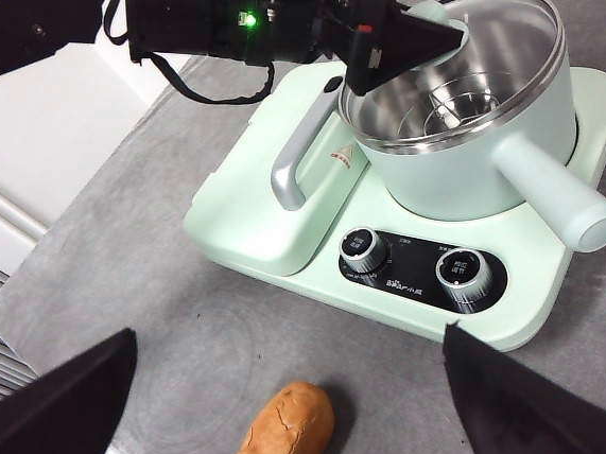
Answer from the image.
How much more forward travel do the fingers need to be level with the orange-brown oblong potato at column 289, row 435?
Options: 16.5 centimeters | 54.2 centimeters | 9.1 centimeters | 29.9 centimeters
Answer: 16.5 centimeters
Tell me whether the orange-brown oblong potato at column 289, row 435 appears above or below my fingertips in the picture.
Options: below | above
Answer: below
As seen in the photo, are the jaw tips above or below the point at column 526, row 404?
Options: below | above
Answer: above
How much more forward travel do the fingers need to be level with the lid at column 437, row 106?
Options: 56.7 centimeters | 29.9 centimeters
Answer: 29.9 centimeters
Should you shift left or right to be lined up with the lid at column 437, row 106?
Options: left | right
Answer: right
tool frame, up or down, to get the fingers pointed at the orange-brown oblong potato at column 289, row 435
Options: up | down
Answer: down
